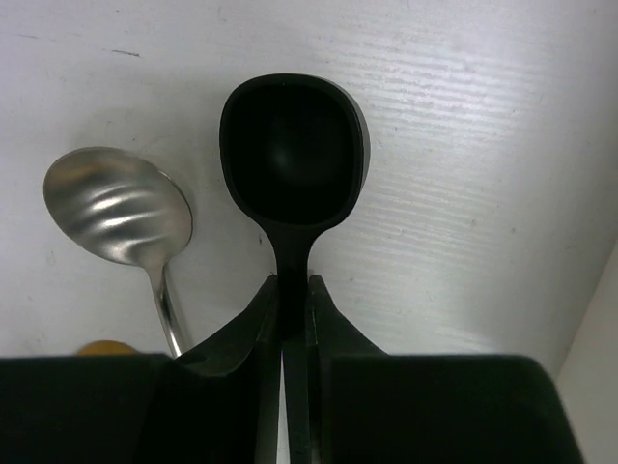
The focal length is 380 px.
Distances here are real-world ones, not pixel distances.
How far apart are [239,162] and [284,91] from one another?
25mm

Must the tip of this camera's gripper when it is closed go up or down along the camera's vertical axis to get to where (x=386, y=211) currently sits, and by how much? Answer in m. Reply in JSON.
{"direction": "up", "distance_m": 0.028}

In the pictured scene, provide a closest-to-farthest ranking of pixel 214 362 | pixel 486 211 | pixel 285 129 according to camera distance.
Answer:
pixel 214 362 → pixel 285 129 → pixel 486 211

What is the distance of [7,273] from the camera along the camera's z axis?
15.7cm

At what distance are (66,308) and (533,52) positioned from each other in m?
0.203

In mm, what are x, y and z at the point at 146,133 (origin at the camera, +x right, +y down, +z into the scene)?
(-60, -37, 138)

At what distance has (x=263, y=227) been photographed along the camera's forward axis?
12.5 centimetres

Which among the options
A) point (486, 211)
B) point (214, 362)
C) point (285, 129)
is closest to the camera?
point (214, 362)

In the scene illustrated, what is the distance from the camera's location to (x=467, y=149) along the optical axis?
0.441 ft

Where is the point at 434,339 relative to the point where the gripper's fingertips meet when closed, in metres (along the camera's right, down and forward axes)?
(0.056, 0.024, 0.007)

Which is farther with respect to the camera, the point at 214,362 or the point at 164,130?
the point at 164,130

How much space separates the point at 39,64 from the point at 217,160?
7.1 centimetres

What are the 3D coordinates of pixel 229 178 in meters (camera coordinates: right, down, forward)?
(-0.025, -0.018, 0.119)

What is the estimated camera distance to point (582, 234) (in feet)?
0.461

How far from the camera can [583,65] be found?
0.125 meters

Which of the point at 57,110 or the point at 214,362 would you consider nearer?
the point at 214,362

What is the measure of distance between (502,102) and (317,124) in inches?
2.60

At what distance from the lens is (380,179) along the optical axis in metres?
0.139

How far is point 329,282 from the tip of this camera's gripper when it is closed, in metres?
0.013

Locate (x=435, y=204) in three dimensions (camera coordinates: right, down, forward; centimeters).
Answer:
(4.6, -1.1, 14.0)

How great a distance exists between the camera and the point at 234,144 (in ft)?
0.385

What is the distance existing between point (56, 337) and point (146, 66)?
121 millimetres

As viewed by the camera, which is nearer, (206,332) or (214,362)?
(214,362)

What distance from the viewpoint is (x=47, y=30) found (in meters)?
0.130

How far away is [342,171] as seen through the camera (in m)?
0.120

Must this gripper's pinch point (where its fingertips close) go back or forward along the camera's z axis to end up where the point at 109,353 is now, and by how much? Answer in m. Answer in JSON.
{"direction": "forward", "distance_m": 0.020}

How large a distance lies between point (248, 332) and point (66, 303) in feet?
0.371
